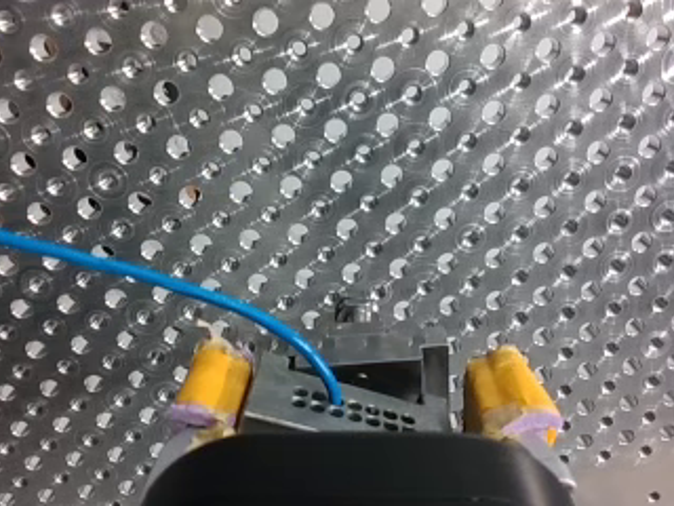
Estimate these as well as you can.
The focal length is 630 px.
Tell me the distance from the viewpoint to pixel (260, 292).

Around 26.9 centimeters

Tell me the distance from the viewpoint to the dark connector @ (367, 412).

Around 15.3 centimeters

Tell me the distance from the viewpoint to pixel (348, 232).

Around 25.9 centimeters

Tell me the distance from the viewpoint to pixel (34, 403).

Around 28.9 centimeters

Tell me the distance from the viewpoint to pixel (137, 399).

Around 28.9 centimeters

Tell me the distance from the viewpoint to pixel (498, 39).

Around 23.1 centimeters

